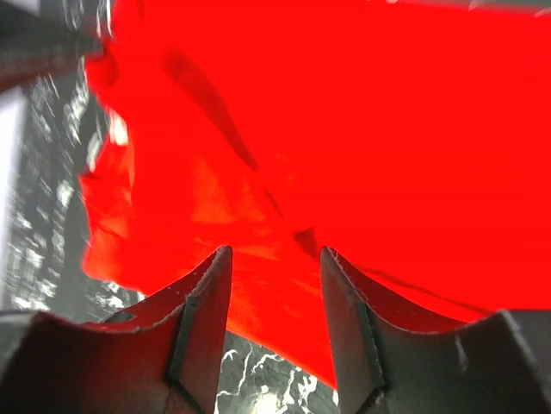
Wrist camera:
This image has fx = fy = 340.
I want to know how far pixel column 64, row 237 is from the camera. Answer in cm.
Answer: 38.5
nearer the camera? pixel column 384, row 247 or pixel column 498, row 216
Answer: pixel column 498, row 216
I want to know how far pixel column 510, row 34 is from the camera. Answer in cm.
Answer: 16.9
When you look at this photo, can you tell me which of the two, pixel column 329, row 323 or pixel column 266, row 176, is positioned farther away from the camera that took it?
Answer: pixel column 266, row 176
